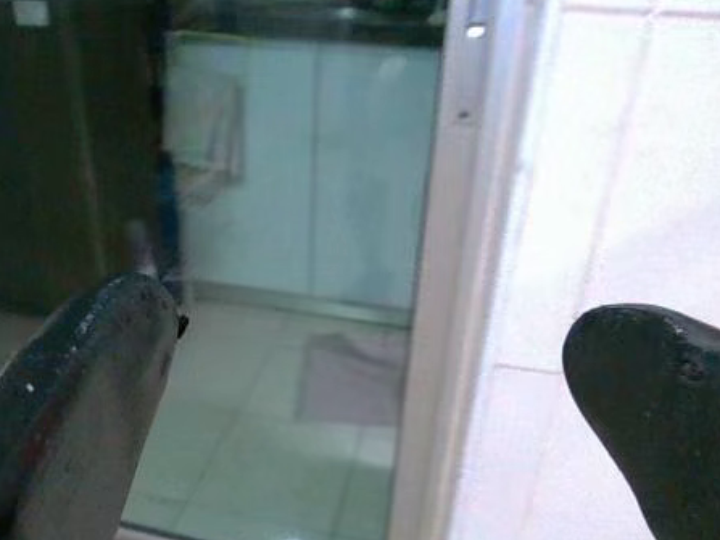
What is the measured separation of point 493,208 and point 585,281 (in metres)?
0.148

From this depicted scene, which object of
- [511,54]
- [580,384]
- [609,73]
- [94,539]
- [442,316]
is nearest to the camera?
[94,539]

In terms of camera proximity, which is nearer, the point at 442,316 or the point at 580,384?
the point at 580,384

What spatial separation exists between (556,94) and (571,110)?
13 millimetres

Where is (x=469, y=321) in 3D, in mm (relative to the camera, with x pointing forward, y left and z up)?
(629, -104, -49)

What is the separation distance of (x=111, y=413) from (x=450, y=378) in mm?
623

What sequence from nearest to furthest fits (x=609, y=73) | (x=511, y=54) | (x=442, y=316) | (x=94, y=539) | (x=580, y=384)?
(x=94, y=539) < (x=580, y=384) < (x=609, y=73) < (x=511, y=54) < (x=442, y=316)

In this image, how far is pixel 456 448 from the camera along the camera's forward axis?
699 mm

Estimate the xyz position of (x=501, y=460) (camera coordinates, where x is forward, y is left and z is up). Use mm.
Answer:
(529, -113, -152)

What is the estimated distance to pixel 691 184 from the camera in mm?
392

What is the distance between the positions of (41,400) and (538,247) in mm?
405

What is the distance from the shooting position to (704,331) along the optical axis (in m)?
0.080

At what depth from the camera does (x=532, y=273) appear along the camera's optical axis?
0.448m

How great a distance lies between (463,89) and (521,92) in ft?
0.197

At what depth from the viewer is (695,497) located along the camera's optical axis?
0.076 meters

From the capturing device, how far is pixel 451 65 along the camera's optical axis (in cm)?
54.4

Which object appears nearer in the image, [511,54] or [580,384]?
[580,384]

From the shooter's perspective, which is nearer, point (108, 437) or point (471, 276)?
point (108, 437)

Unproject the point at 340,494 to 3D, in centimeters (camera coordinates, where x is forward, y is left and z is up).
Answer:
(90.5, 2.7, -31.0)

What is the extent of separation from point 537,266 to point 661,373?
1.220 feet

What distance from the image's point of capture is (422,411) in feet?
2.374

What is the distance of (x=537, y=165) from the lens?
419mm

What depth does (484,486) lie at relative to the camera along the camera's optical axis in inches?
21.80
